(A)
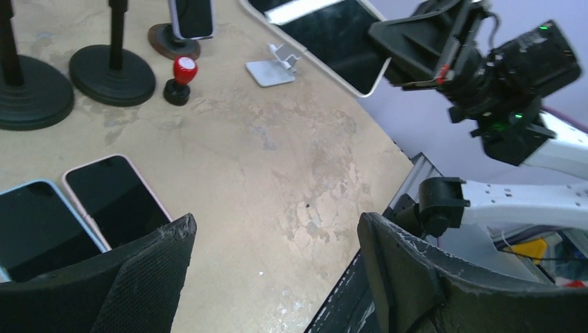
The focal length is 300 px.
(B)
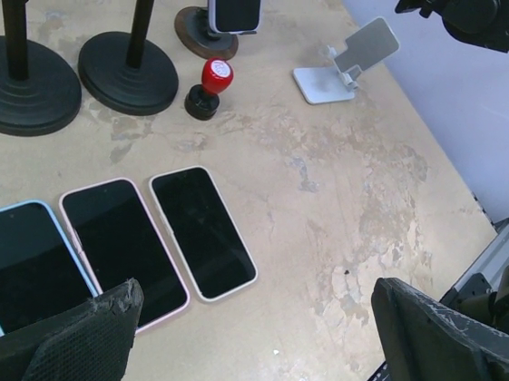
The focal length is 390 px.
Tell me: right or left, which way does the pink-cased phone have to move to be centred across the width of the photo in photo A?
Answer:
right
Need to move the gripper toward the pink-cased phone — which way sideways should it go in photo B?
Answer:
left
